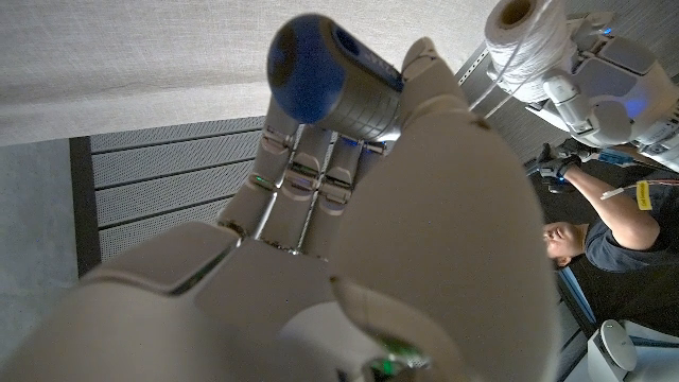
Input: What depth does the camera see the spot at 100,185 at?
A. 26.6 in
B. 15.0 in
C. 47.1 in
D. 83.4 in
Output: C. 47.1 in
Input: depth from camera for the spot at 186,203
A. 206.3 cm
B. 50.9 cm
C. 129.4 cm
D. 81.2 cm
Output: C. 129.4 cm
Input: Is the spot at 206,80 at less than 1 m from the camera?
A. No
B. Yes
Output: B. Yes
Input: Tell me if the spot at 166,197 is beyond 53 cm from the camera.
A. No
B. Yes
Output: B. Yes
